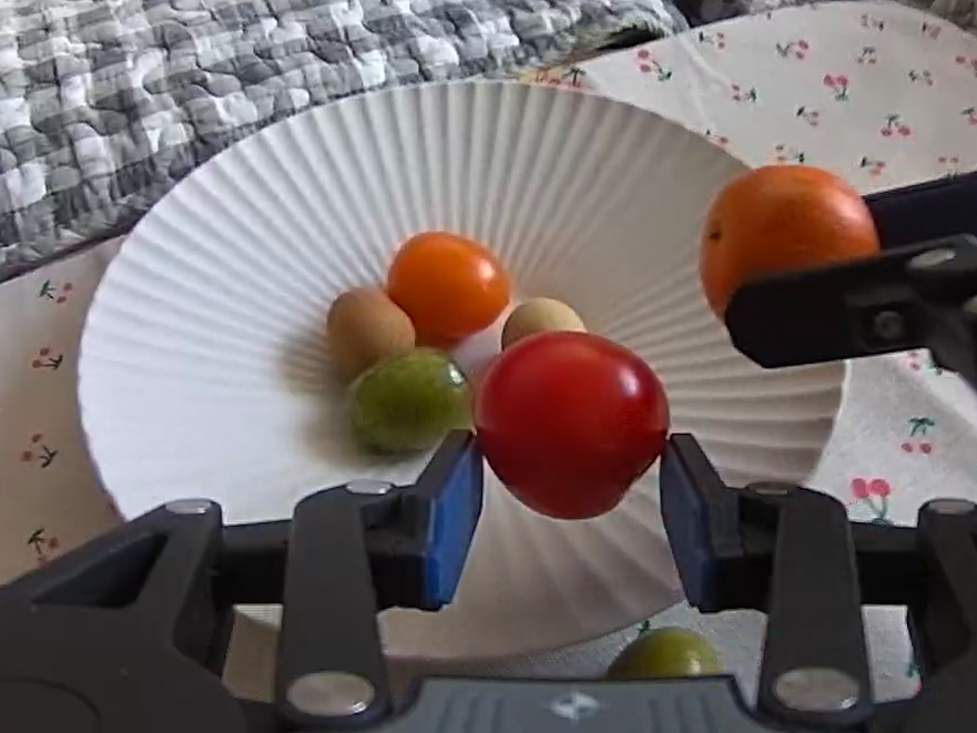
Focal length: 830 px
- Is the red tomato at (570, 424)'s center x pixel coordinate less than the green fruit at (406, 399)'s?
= no
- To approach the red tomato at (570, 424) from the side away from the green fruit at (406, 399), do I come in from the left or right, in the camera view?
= right
